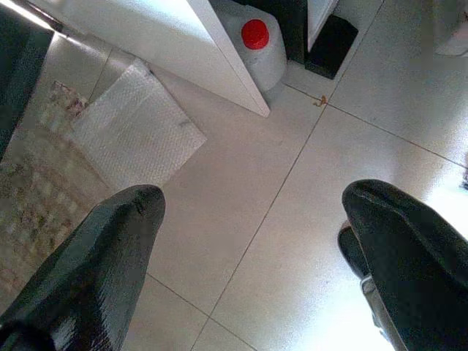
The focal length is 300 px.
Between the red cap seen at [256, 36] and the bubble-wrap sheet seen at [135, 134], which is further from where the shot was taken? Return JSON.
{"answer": "bubble-wrap sheet"}
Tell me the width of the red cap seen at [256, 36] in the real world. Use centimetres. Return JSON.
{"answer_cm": 3.9}
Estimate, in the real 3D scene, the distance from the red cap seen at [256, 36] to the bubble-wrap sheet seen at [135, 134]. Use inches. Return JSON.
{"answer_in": 16.8}
